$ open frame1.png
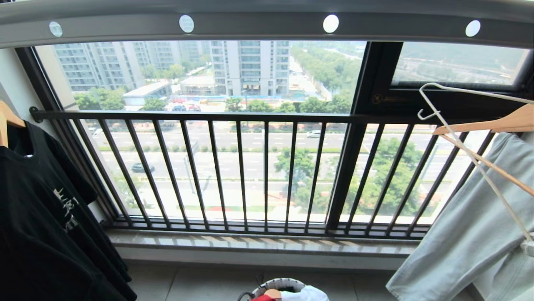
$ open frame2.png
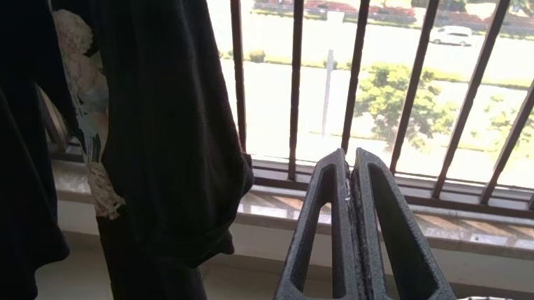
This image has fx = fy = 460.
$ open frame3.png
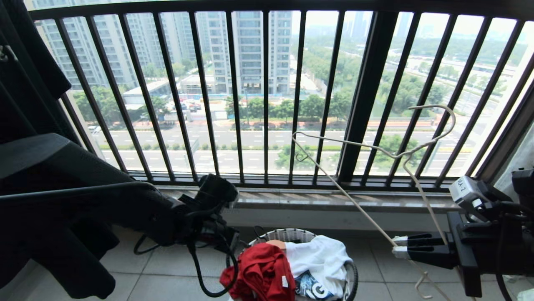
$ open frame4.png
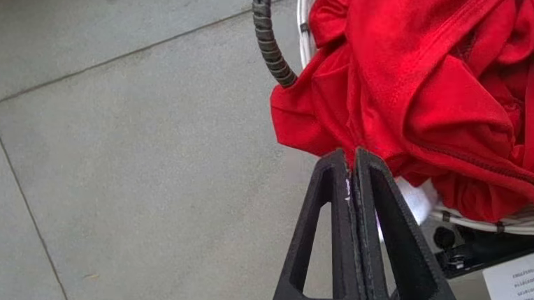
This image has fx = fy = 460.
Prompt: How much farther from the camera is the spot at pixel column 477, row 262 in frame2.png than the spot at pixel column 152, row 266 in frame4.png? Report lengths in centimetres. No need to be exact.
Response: 41 cm

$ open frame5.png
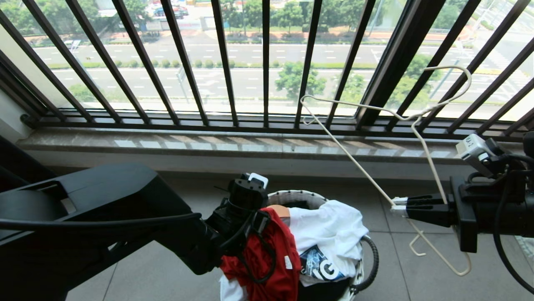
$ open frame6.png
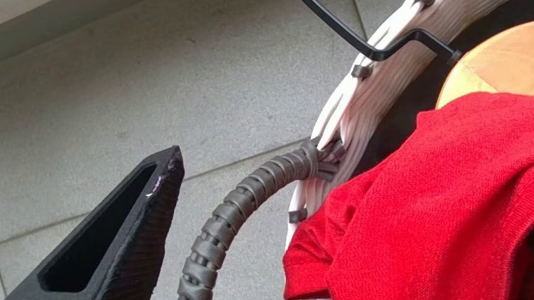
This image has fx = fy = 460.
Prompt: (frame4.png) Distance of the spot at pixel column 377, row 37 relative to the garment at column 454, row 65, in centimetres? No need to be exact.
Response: 5 cm

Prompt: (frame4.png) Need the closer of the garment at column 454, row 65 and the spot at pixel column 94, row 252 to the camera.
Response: the garment at column 454, row 65

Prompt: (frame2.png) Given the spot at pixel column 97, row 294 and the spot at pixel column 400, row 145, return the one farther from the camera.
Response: the spot at pixel column 97, row 294

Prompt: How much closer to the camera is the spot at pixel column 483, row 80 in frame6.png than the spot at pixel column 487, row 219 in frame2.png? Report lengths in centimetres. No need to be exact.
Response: 94 cm

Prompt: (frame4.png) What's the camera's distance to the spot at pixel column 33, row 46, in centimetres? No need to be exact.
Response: 72 cm

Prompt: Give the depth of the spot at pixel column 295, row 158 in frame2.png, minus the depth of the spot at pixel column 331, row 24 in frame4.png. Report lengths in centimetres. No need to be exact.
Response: 84 cm

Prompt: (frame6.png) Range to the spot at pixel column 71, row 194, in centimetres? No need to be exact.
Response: 62 cm

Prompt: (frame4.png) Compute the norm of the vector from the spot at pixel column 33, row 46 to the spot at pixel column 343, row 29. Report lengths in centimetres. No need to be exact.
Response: 58 cm

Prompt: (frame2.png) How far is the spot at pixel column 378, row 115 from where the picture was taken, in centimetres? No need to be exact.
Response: 106 cm

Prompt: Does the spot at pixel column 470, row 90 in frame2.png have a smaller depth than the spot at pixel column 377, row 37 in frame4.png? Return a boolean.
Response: false

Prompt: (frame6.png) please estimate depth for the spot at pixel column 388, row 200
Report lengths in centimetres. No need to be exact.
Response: 13 cm

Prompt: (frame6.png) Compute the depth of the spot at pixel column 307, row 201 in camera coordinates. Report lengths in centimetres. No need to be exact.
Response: 22 cm

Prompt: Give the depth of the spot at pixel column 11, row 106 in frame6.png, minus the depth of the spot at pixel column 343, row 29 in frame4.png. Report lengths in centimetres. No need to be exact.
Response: 34 cm

